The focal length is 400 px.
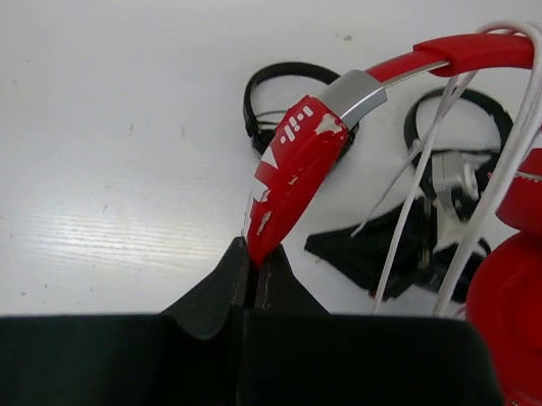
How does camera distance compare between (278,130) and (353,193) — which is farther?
(353,193)

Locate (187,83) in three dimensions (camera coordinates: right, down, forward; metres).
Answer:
(-0.109, -0.156, 0.522)

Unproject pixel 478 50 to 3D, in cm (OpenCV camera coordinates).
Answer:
(5.7, -4.2, 10.8)

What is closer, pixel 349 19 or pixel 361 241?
pixel 361 241

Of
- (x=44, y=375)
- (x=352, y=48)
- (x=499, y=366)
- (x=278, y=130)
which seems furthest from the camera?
(x=352, y=48)

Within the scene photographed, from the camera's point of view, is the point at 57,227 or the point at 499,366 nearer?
the point at 499,366

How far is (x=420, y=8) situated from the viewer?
22.90 inches

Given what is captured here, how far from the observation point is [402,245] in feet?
1.197

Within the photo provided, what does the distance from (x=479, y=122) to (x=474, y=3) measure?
0.190m

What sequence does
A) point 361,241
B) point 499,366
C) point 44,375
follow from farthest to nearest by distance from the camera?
point 361,241, point 499,366, point 44,375

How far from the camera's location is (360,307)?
50.1 centimetres

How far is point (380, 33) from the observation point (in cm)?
56.7

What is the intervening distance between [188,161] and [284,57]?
0.194 meters

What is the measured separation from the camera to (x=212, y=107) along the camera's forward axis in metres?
0.521

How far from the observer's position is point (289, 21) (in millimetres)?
554

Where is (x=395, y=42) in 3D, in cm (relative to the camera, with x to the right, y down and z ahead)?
(17.8, -23.0, 56.8)

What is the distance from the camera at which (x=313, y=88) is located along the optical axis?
0.543 m

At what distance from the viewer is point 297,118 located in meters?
0.112

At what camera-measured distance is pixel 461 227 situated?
339 millimetres

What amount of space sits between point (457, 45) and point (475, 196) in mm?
245

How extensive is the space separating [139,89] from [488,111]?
48.1 cm

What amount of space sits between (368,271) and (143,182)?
288 millimetres

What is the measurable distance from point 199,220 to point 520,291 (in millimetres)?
378
